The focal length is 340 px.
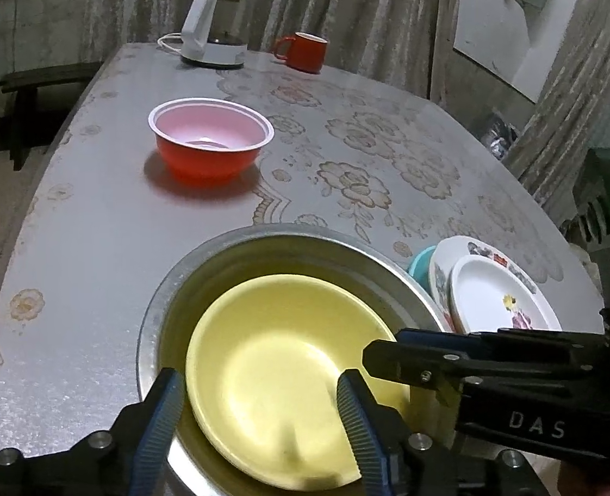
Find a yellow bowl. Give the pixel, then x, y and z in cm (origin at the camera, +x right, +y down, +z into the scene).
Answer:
[288,374], at (-0.8, 7.3, 18.4)

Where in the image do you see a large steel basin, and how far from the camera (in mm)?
(207,265), 167 mm

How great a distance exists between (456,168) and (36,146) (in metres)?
2.111

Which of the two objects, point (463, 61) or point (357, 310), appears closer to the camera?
point (357, 310)

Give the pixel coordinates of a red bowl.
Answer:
[211, 146]

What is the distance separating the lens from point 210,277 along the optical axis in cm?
17.0

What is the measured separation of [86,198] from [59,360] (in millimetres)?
150

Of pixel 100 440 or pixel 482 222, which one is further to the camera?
pixel 482 222

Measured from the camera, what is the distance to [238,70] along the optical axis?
0.589 meters

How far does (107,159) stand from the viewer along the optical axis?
11.19 inches

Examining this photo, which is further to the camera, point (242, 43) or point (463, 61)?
point (463, 61)

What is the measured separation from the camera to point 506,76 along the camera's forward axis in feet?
7.469

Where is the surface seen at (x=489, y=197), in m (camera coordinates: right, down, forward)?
(0.344, -0.101, 0.551)

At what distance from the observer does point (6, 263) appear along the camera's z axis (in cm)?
17.2

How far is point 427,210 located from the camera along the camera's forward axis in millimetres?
406

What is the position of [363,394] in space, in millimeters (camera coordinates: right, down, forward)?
(20, 45, 97)

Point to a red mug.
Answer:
(305, 51)

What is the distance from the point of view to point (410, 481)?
60mm

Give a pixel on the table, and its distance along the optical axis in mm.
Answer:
(87, 211), 230 mm

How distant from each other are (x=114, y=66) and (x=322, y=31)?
5.125 feet

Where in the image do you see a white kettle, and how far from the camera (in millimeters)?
(215, 29), 525 millimeters

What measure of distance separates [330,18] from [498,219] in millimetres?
1698

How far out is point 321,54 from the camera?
0.696m
